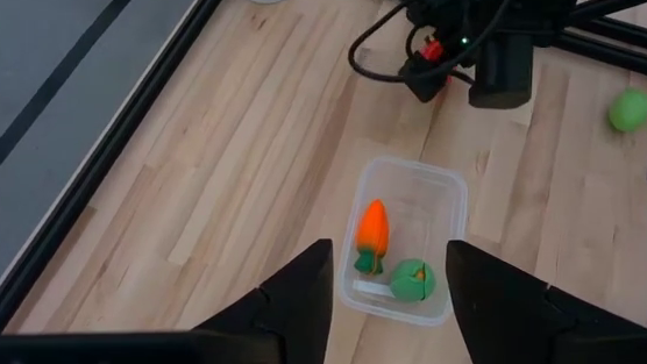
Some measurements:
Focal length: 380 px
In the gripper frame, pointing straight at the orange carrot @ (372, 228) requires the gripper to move down.
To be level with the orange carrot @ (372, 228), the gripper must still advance 0.310 m.
